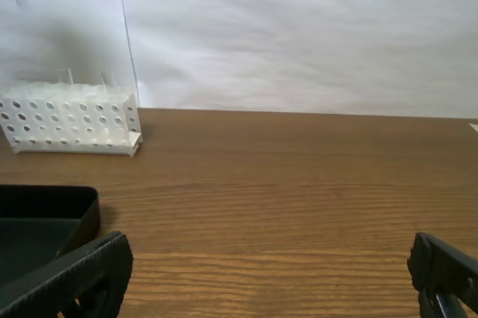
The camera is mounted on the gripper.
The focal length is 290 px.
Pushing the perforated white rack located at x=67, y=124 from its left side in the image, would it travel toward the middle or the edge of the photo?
The middle.
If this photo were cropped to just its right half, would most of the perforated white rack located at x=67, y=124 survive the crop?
No.
